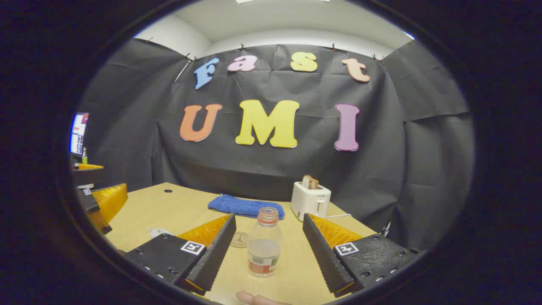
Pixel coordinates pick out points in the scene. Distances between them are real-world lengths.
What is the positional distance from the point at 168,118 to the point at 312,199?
1.245 meters

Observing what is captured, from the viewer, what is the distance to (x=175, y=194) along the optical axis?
61.0 centimetres

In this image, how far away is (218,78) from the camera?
2.929 ft

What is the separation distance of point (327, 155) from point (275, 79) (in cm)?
65.8

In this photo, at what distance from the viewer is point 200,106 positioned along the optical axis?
0.882 m

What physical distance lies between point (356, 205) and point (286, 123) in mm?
693

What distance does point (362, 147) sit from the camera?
64.0 cm

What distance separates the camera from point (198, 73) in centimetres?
93.8

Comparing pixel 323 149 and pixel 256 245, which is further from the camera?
pixel 323 149

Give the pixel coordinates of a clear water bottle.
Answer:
[263,245]

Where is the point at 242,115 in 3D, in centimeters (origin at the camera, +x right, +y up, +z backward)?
(-18.0, 28.4, -79.4)

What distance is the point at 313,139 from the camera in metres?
0.702

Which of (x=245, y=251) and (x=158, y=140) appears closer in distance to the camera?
(x=245, y=251)

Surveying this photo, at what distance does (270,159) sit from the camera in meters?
0.739

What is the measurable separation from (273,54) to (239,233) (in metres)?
1.323

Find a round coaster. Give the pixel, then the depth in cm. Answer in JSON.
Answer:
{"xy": [240, 239], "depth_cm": 33.6}

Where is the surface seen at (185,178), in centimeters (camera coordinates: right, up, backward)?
(-62.2, -18.5, -82.4)

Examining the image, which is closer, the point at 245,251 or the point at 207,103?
the point at 245,251

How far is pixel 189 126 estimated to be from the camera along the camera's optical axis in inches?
33.77
